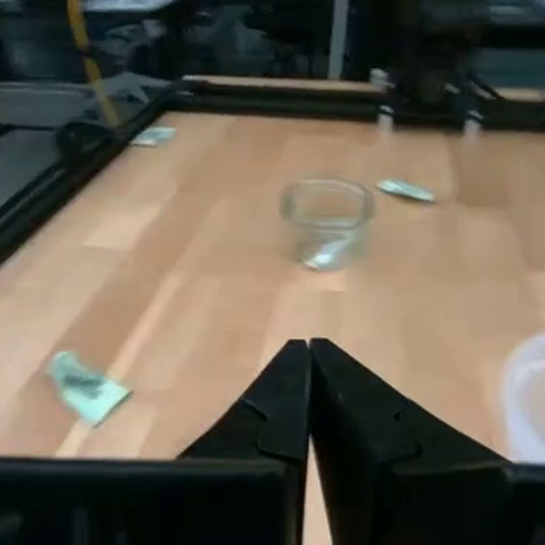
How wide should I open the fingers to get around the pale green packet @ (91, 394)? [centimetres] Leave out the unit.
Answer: 2.6
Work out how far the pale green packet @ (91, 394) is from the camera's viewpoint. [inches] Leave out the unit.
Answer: 11.6
